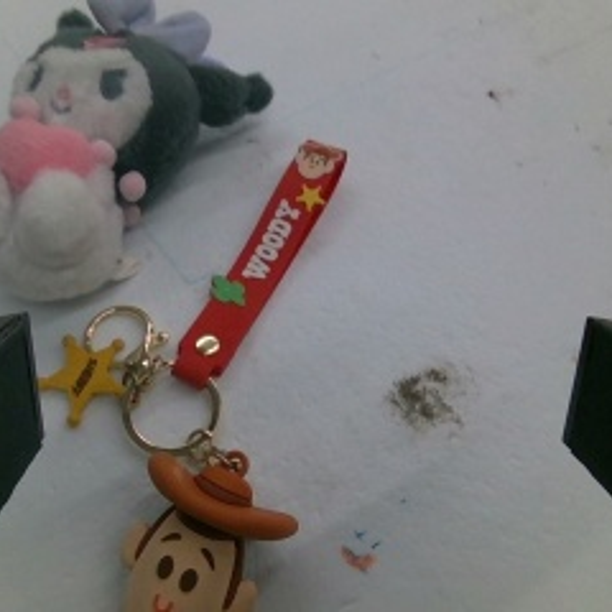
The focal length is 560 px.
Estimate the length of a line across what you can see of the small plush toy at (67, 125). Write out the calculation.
True size ≈ 5.8 cm
Edges: (16, 85), (154, 195)
Size in the image = √((154 − 16)² + (195 − 85)²) = 176 px
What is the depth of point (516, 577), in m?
0.151
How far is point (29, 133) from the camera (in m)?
0.160
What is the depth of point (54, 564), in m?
0.152
